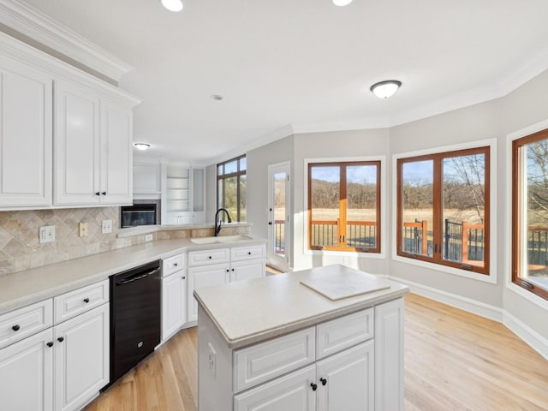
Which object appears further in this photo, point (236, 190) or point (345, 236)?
point (236, 190)

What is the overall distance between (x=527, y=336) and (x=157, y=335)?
11.8 feet

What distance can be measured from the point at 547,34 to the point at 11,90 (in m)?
3.97

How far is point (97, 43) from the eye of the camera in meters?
2.12

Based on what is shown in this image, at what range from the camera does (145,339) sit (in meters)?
2.16

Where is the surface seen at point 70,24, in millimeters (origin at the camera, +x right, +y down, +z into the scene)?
(-1526, -1359, 1899)

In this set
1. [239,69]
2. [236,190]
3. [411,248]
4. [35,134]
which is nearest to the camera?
[35,134]

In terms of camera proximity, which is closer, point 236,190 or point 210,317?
point 210,317

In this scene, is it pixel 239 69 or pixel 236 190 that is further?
pixel 236 190

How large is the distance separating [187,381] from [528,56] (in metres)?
4.18

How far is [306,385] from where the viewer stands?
1.16 meters

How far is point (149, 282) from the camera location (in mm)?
2189

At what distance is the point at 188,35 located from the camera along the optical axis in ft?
6.75

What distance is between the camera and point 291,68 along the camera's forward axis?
101 inches

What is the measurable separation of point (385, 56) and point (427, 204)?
2.26 meters

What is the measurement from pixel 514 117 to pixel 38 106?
14.2ft

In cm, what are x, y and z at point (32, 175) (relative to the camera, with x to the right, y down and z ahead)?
(-159, -19, 167)

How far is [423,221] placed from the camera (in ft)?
12.4

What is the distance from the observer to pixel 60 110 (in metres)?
1.80

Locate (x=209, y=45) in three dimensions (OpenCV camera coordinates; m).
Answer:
(-0.56, -1.39, 2.20)

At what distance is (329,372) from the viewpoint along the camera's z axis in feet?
4.05

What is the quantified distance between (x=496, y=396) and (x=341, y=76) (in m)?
3.09

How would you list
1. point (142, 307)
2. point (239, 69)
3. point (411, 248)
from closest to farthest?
point (142, 307) → point (239, 69) → point (411, 248)
